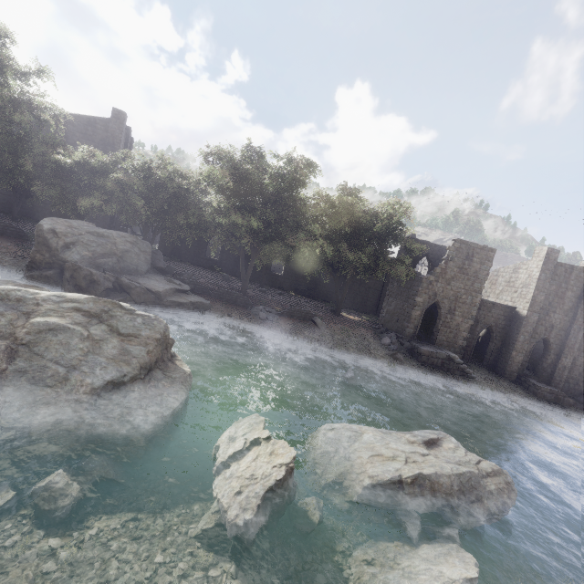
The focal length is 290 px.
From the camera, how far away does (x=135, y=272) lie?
743 inches

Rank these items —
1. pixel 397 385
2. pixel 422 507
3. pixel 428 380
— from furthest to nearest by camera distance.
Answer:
pixel 428 380 → pixel 397 385 → pixel 422 507

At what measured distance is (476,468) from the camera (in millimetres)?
9797

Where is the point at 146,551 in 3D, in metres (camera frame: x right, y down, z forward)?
(-2.89, 5.16, 5.80)

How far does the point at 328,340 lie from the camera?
21953 millimetres

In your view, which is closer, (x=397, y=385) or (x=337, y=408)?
(x=337, y=408)

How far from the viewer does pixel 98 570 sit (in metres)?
5.27

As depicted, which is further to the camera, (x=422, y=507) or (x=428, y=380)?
(x=428, y=380)

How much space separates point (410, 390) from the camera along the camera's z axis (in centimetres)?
1911

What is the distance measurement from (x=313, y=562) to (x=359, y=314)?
30.2m

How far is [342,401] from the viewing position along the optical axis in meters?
15.1

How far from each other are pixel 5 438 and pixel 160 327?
4415 mm

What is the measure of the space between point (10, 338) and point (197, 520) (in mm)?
6734

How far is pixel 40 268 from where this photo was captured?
1513 cm

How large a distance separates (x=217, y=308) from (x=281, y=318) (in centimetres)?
511

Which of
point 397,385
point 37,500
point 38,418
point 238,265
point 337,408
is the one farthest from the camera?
point 238,265

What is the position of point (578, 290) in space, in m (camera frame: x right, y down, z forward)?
(27.06, -0.13, 27.53)

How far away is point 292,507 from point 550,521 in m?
10.3

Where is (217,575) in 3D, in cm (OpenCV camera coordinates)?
(-146, 558, 575)

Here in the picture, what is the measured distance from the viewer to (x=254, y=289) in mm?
28266

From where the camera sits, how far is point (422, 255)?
31.2 meters

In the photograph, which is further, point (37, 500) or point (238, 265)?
point (238, 265)

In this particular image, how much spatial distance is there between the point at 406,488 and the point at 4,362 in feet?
36.4
